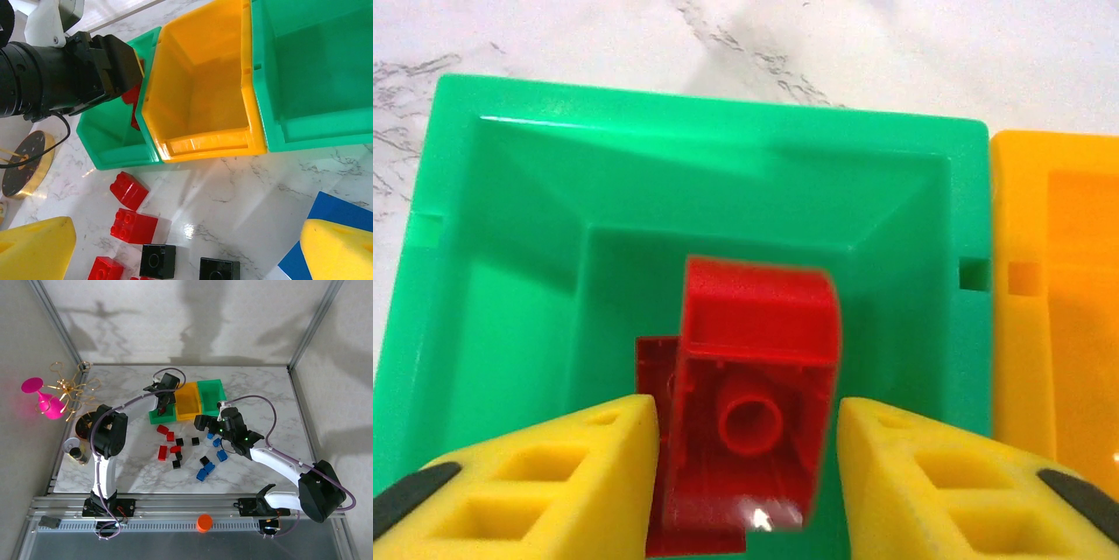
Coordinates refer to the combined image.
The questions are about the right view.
* **the red brick located at (758, 350) separation from fingertips (millimetres):** 30
